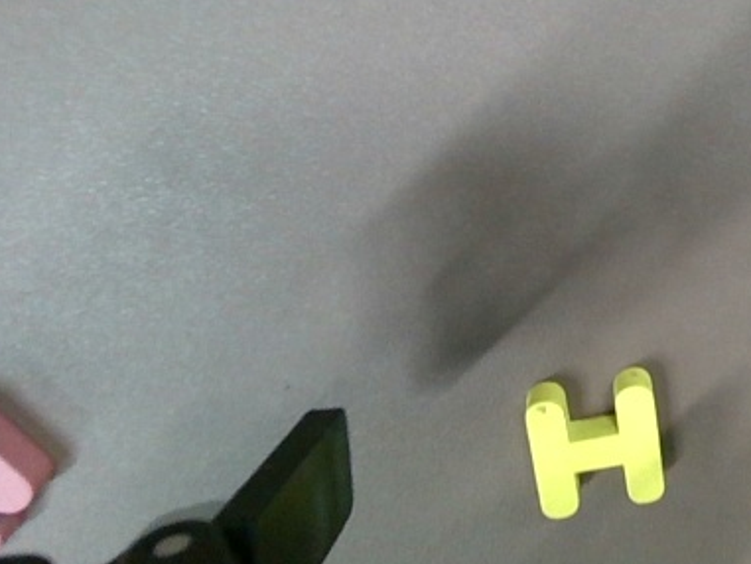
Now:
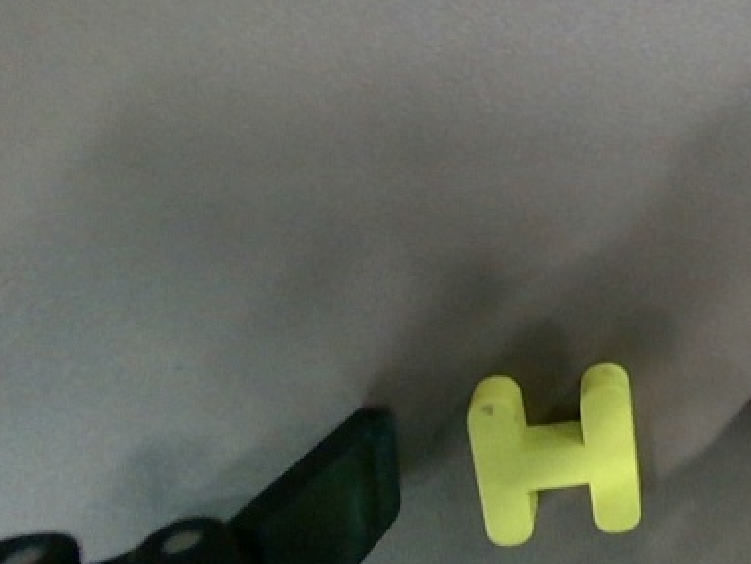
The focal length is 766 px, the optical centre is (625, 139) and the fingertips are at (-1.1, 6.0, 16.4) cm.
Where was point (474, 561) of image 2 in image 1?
[529, 532]
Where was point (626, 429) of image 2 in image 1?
[651, 420]
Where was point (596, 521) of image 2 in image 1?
[629, 495]
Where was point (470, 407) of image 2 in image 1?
[526, 407]
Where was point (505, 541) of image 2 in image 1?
[556, 514]
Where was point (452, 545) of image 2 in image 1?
[511, 520]
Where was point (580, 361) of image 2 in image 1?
[612, 365]
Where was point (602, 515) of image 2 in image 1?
[634, 490]
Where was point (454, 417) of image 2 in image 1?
[510, 415]
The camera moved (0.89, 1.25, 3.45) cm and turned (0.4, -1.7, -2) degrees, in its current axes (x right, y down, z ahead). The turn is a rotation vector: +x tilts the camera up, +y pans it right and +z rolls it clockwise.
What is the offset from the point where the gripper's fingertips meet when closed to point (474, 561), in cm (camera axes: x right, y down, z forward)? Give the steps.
Match in image 1: (529, 532)
Lens distortion: small
Without the rotation = (529, 532) rotated by (-0.4, 1.7, 2) degrees = (538, 534)
Parallax in x = 538 - 474 = 64 px
Pixels from centre = 538 - 625 = -87 px
Depth = (focal length × move right - pixels from centre × move ahead) / parallax = (766 × 0.89 - (-87) × 3.45) / 64 = (681.74 - (-300.15)) / 64 = 981.89 / 64 = 15.3 cm
Right of the camera = (x - centre x) × depth / focal length = (474 - 625) × 15.3 / 766 = -3.0 cm
Down from the camera = (y - centre y) × depth / focal length = (561 - 139) × 15.3 / 766 = 8.4 cm
From the fingertips = (right, down, depth) - fingertips = (-3.0, 8.4, 15.3) - (-1.1, 6.0, 16.4) = (-1.9, 2.4, -1.1) cm
Is that point where the fingertips would close? no
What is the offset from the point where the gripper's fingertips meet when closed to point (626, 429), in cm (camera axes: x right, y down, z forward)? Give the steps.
Match in image 1: (651, 420)
Lens distortion: small
Without the rotation = (651, 420) rotated by (-0.4, 1.7, 2) degrees = (664, 428)
Parallax in x = 664 - 626 = 38 px
Pixels from centre = 664 - 625 = 39 px
Depth = (focal length × move right - pixels from centre × move ahead) / parallax = (766 × 0.89 - 39 × 3.45) / 38 = (681.74 - 134.55) / 38 = 547.19 / 38 = 14.4 cm
Right of the camera = (x - centre x) × depth / focal length = (626 - 625) × 14.4 / 766 = 0.0 cm
Down from the camera = (y - centre y) × depth / focal length = (429 - 139) × 14.4 / 766 = 5.5 cm
From the fingertips = (right, down, depth) - fingertips = (0.0, 5.5, 14.4) - (-1.1, 6.0, 16.4) = (1.1, -0.5, -2.0) cm
Is that point where the fingertips would close? yes
